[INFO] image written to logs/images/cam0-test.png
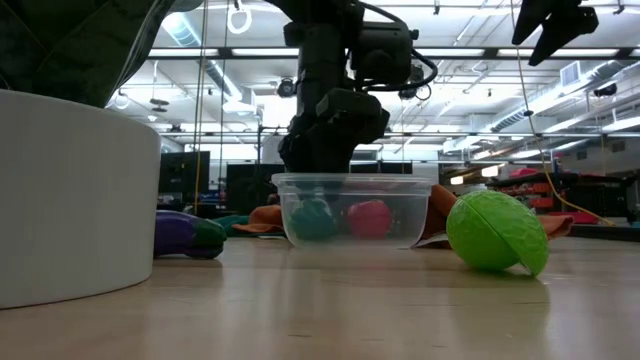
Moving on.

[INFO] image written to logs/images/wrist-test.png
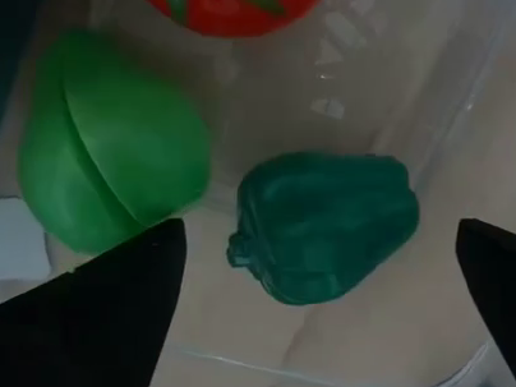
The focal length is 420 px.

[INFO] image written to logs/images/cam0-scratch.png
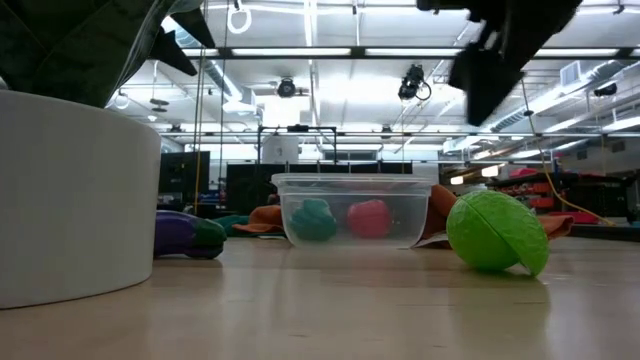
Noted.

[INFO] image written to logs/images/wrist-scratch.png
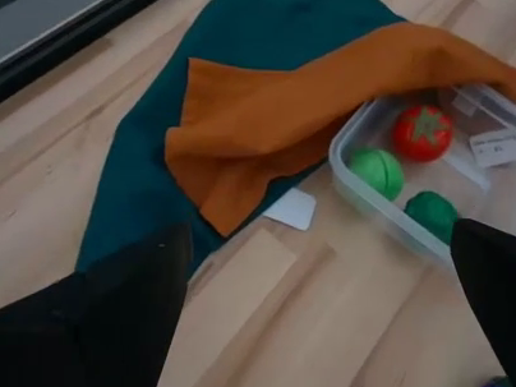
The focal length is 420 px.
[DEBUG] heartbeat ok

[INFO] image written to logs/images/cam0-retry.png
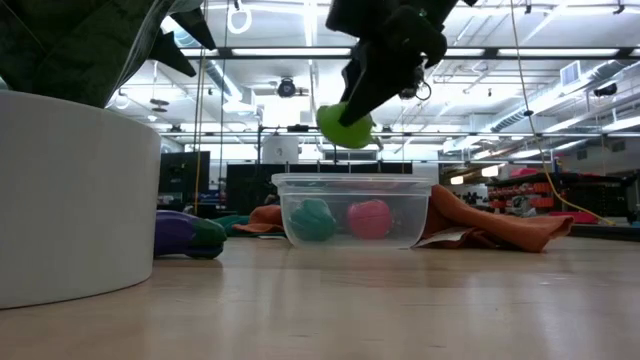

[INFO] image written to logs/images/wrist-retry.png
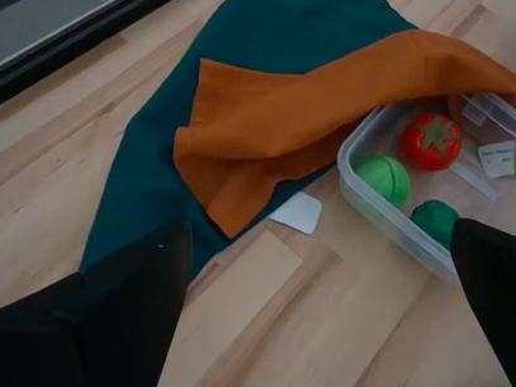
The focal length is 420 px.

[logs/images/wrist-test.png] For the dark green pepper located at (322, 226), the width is 5.4 cm.
